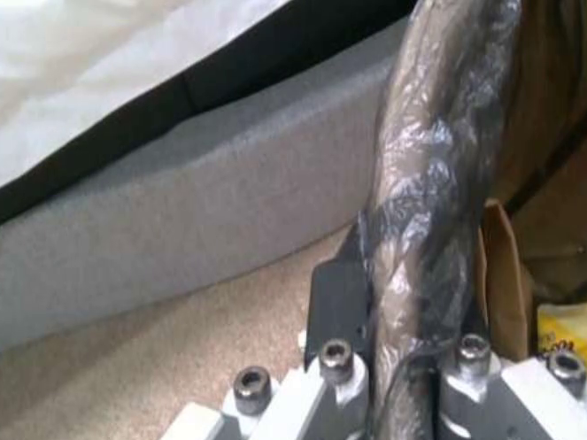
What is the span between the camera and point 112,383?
21.53 inches

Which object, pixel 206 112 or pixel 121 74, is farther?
pixel 206 112

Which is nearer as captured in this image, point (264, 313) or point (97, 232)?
point (97, 232)

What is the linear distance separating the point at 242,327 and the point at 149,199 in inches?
6.63

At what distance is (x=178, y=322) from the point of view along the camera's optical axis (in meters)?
0.567

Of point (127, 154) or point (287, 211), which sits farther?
point (287, 211)

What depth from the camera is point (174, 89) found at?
1.324 feet

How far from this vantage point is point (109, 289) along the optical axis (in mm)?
542

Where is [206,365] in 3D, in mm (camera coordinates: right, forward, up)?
(-103, 533, -131)

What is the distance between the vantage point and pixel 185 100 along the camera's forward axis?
0.417 metres

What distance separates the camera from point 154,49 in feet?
1.146

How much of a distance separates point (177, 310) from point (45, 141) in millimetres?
258

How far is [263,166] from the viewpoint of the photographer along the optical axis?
0.474 meters

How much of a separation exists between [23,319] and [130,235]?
183mm

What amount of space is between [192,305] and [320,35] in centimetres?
31.1

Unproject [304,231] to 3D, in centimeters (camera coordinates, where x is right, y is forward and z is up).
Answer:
(1.4, 53.8, -1.1)

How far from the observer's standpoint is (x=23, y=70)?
1.050 ft

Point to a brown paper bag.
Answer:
[503, 286]
